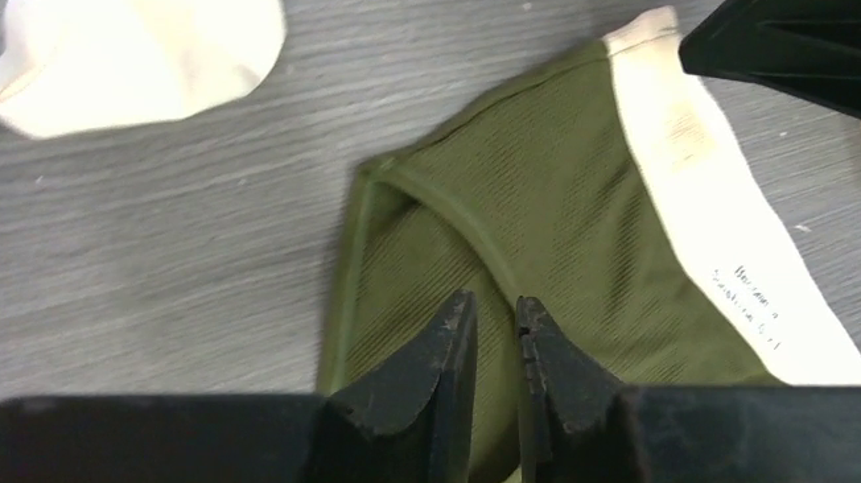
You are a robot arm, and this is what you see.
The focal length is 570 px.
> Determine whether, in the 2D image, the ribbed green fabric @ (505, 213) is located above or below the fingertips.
Above.
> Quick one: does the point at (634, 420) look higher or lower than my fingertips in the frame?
Lower.
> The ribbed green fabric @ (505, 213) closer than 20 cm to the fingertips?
Yes.
